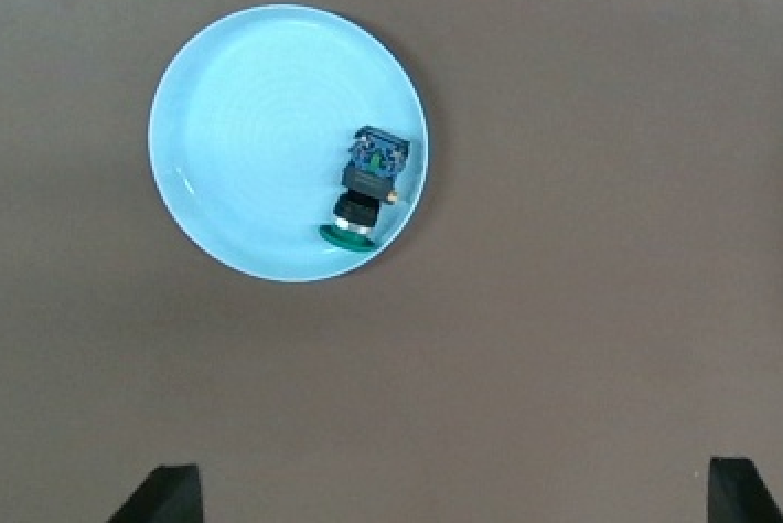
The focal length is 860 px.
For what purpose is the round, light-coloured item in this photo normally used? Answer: It is normally used for serving or holding food.
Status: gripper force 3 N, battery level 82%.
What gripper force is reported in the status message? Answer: The reported gripper force is 3 N.
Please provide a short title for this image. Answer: Green-Capped Component on a Blue Plate
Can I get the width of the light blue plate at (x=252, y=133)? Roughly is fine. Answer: 18 cm
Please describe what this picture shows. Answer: The picture shows a light blue plate holding a small device with a green cap, placed on a plain brown surface, with two dark gripper tips at the bottom edge.
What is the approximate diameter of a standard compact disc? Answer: About 12 centimetres
